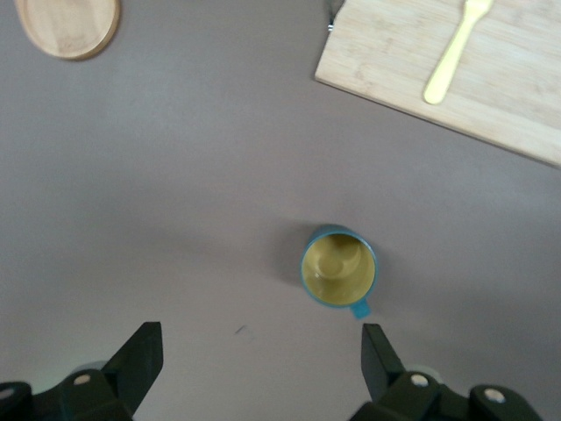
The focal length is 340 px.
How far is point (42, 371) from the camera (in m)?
0.51
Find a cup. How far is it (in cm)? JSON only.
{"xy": [337, 263], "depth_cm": 44.8}
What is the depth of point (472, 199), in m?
0.43
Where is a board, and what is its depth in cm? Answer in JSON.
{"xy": [71, 30], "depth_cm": 45.3}
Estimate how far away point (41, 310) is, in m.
0.50
